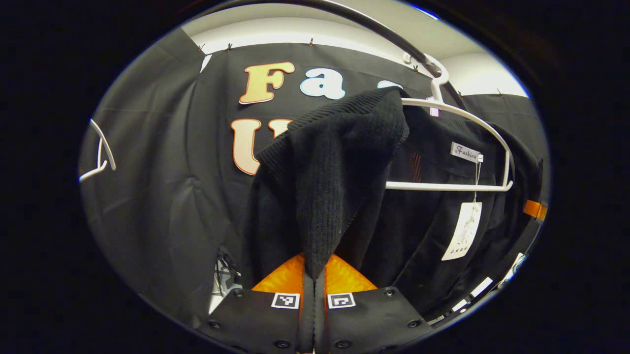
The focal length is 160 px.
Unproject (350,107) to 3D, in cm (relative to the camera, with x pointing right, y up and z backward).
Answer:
(2.9, 6.5, -11.1)

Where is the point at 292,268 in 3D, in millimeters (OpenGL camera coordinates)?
(-16, -75, -100)

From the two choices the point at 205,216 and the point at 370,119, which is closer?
the point at 370,119

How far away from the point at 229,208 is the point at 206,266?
449mm

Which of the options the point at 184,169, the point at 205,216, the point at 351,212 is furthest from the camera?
the point at 205,216

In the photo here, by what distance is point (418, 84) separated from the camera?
28.82 inches

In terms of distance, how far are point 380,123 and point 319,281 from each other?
5.23 inches

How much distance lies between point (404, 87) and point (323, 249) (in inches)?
44.81

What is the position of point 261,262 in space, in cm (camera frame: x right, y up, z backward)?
(-5.8, -10.5, -14.5)

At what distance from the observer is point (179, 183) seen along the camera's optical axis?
1.860 feet

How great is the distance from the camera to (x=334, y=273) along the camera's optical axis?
0.093m

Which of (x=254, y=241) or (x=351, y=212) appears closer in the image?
(x=351, y=212)

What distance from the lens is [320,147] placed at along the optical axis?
0.111m

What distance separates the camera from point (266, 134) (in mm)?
694

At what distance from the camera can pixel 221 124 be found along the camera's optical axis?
2.239ft

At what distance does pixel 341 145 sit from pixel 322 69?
0.882 metres

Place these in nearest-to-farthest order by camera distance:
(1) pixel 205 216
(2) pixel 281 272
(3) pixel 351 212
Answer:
(2) pixel 281 272 → (3) pixel 351 212 → (1) pixel 205 216

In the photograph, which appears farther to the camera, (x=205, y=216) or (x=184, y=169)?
(x=205, y=216)

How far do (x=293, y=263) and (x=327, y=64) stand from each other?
102.3 centimetres

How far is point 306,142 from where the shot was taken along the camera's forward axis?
114 millimetres

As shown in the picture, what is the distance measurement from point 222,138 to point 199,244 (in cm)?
66.6

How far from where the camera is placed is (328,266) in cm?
10.1

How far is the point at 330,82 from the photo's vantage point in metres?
0.689
